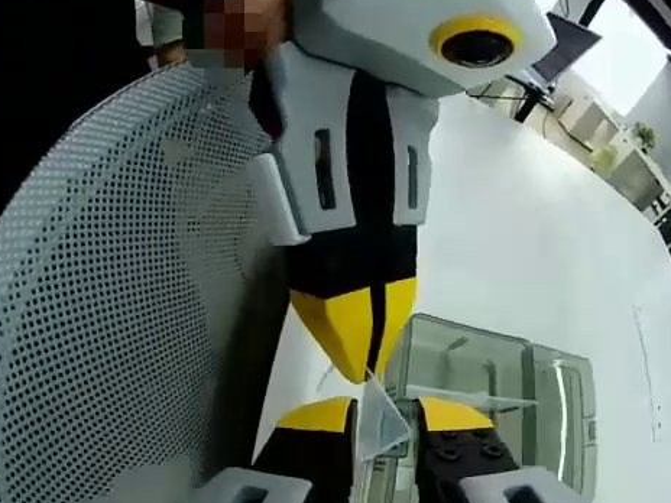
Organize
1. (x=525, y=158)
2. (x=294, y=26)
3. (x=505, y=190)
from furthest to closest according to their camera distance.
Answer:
(x=525, y=158), (x=505, y=190), (x=294, y=26)

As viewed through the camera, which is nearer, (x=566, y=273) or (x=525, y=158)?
(x=566, y=273)

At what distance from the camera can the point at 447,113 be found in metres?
0.515

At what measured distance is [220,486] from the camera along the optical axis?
0.164 ft

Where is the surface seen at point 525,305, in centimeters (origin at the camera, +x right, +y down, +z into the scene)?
(21.2, 6.1, 29.1)

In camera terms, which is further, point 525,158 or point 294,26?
point 525,158

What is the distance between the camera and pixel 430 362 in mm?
230

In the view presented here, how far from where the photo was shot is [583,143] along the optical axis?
123.00 inches

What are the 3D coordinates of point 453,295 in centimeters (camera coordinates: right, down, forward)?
(11.3, 4.3, 27.6)

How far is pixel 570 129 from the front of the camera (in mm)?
3110

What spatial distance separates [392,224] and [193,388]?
0.163 m

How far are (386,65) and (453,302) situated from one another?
0.774 feet

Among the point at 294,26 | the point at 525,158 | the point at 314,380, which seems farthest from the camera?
the point at 525,158

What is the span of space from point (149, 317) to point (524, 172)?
1.909 feet

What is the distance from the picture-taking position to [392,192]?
0.115 meters

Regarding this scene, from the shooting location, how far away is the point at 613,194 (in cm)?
63.5

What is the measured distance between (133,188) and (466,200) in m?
0.364

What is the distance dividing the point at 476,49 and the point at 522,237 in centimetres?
36.3

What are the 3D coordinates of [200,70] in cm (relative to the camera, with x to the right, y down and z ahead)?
(-8.3, -10.6, 14.4)

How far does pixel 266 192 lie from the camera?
0.086m

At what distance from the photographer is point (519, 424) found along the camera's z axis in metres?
0.181

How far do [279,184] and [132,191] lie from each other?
0.335 ft

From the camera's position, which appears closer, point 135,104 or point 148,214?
point 135,104
